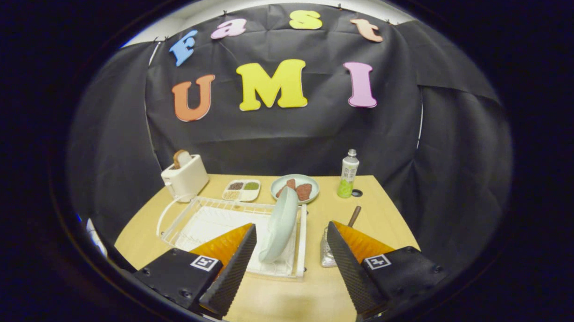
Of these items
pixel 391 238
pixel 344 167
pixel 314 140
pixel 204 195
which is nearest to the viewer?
pixel 391 238

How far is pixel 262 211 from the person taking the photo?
48.0cm

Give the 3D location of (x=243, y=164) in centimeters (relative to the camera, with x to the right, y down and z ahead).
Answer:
(-24.2, 2.4, 81.5)

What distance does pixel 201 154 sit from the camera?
78.9 centimetres

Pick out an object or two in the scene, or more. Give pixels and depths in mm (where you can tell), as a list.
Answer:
- white wire dish rack (202,223)
- pale green plate (280,225)
- small metal basket (324,250): 285 mm
- brown spoon handle (354,216): 280 mm
- green bottle (348,174): 498 mm
- white toaster (185,176): 512 mm

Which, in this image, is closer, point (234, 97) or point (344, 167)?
point (344, 167)

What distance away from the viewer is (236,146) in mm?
766

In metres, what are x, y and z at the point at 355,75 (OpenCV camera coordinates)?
(0.326, -0.488, 0.562)

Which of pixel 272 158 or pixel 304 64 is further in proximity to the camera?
pixel 272 158

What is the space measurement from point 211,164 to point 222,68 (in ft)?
2.079

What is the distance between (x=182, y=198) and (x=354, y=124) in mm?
892

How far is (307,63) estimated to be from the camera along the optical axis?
557 mm

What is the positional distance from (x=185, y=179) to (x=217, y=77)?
58.7cm

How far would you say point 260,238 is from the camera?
0.365 m

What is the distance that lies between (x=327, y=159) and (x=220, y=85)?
0.718 metres

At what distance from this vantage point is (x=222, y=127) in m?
0.718

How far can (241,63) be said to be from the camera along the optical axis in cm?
55.8

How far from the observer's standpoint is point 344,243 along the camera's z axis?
9.1 cm
